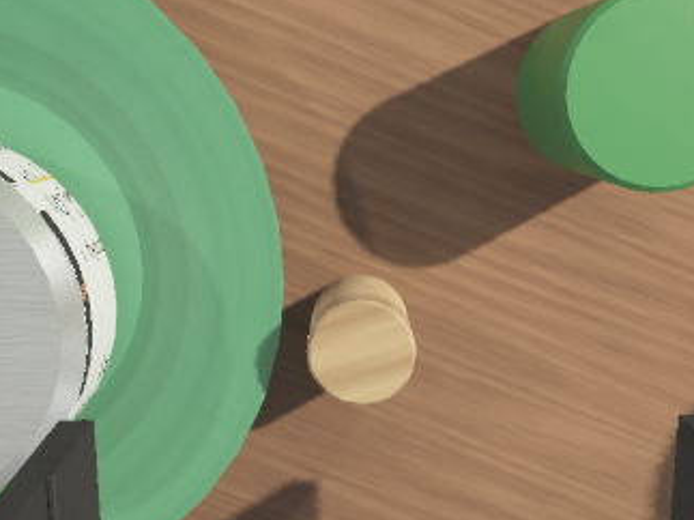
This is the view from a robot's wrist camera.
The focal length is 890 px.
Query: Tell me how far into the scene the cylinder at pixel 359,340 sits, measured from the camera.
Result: about 199 millimetres
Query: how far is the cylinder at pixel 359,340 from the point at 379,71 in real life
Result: about 67 millimetres
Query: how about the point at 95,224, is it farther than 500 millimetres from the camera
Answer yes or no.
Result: no
